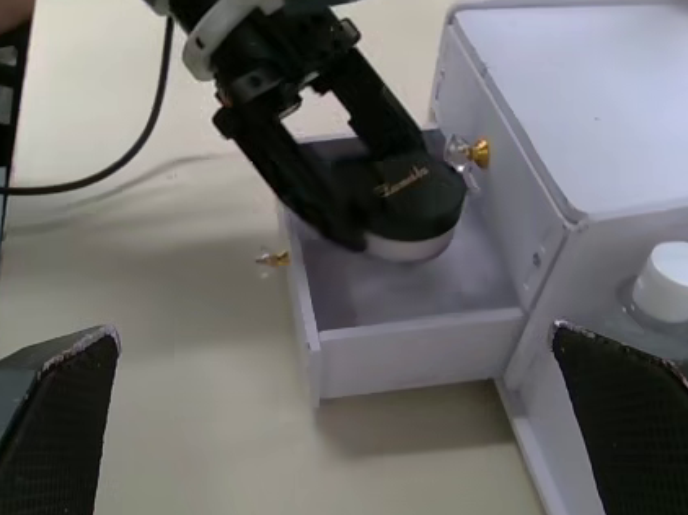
In this picture, how far from the camera is the surface at (463, 370)?
a. 0.199 meters
b. 0.504 meters
c. 0.317 meters
d. 0.125 meters
=> c
The surface at (295, 370) is how far from the camera?
a. 0.328 meters
b. 0.069 meters
c. 0.032 meters
d. 0.151 meters
=> a
Depth estimate for the surface at (680, 390), please.
a. 0.107 meters
b. 0.076 meters
=> b
What depth does the camera see the surface at (542, 266) at?
a. 0.539 meters
b. 0.258 meters
=> b
camera to the surface at (594, 142) distance pls
a. 0.267 meters
b. 0.420 meters
=> a
Quick one: depth of the surface at (237, 2)?
a. 0.026 meters
b. 0.250 meters
c. 0.117 meters
d. 0.055 meters
=> b
Tell me how far into the scene the surface at (362, 468) sits, measured from the camera.
a. 0.297 meters
b. 0.135 meters
c. 0.651 meters
=> a
Work out how far the surface at (237, 2) is from the surface at (542, 266).
a. 0.157 meters
b. 0.038 meters
c. 0.018 meters
d. 0.077 meters
=> a
